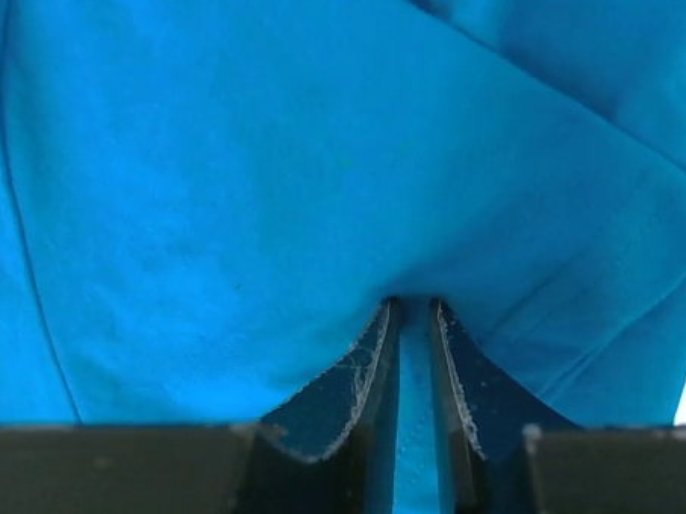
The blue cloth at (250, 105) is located 2.5 inches from the end effector's fingertips.
